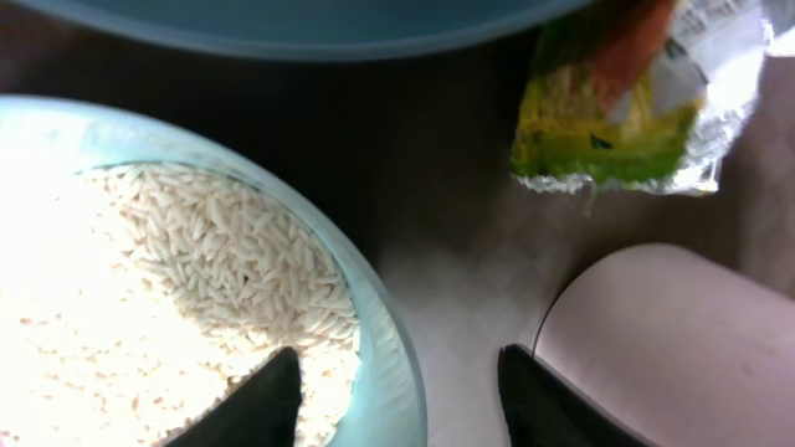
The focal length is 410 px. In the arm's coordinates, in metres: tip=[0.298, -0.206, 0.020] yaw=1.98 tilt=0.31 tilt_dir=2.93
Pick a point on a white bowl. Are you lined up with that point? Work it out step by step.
White bowl: at (378, 329)
Where the gripper would land: (388, 341)
Offset right in the image ≈ -0.002 m
Offset up in the image ≈ 0.003 m
Image right, in the arm's axes = (cos(yaw), sin(yaw)) = (cos(1.98), sin(1.98)) = (-0.398, 0.917)
Image up, in the arm's axes = (-sin(yaw), cos(yaw)) = (-0.917, -0.398)
Move = offset right * image right + offset up * image up = -0.002 * (-0.398, 0.917) + 0.003 * (-0.917, -0.398) = (-0.002, -0.003) m
Target = tip + move = (0.298, -0.206) + (-0.002, -0.003) = (0.296, -0.209) m
Distance to move = sqrt((-0.002)^2 + (-0.003)^2) = 0.004 m
Lined up (within 0.02 m)? 0.004 < 0.02, so yes
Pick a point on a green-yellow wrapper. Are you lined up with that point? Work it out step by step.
Green-yellow wrapper: at (621, 112)
Where the gripper would land: (388, 341)
Offset right in the image ≈ 0.034 m
Offset up in the image ≈ 0.057 m
Image right, in the arm's axes = (cos(yaw), sin(yaw)) = (cos(1.98), sin(1.98)) = (-0.398, 0.917)
Image up, in the arm's axes = (-sin(yaw), cos(yaw)) = (-0.917, -0.398)
Move = offset right * image right + offset up * image up = 0.034 * (-0.398, 0.917) + 0.057 * (-0.917, -0.398) = (-0.066, 0.008) m
Target = tip + move = (0.298, -0.206) + (-0.066, 0.008) = (0.232, -0.198) m
Distance to move = sqrt((-0.066)^2 + 0.008^2) = 0.066 m
Lined up (within 0.02 m)? 0.066 >= 0.02, so no
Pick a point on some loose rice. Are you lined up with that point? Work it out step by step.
Loose rice: at (148, 286)
Where the gripper would land: (388, 341)
Offset right in the image ≈ -0.058 m
Offset up in the image ≈ 0.017 m
Image right, in the arm's axes = (cos(yaw), sin(yaw)) = (cos(1.98), sin(1.98)) = (-0.398, 0.917)
Image up, in the arm's axes = (-sin(yaw), cos(yaw)) = (-0.917, -0.398)
Move = offset right * image right + offset up * image up = -0.058 * (-0.398, 0.917) + 0.017 * (-0.917, -0.398) = (0.007, -0.060) m
Target = tip + move = (0.298, -0.206) + (0.007, -0.060) = (0.305, -0.266) m
Distance to move = sqrt(0.007^2 + (-0.060)^2) = 0.060 m
Lined up (within 0.02 m)? 0.060 >= 0.02, so no
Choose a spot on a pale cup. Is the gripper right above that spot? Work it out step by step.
Pale cup: at (672, 335)
Where the gripper would land: (388, 341)
Offset right in the image ≈ 0.065 m
Offset up in the image ≈ 0.008 m
Image right, in the arm's axes = (cos(yaw), sin(yaw)) = (cos(1.98), sin(1.98)) = (-0.398, 0.917)
Image up, in the arm's axes = (-sin(yaw), cos(yaw)) = (-0.917, -0.398)
Move = offset right * image right + offset up * image up = 0.065 * (-0.398, 0.917) + 0.008 * (-0.917, -0.398) = (-0.033, 0.056) m
Target = tip + move = (0.298, -0.206) + (-0.033, 0.056) = (0.265, -0.150) m
Distance to move = sqrt((-0.033)^2 + 0.056^2) = 0.065 m
Lined up (within 0.02 m)? 0.065 >= 0.02, so no
